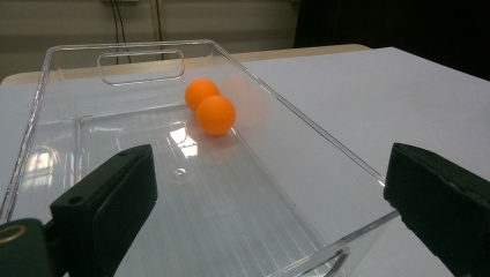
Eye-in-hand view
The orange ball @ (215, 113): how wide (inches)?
approximately 1.5in
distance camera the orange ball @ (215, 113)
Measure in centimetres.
approximately 24.2cm
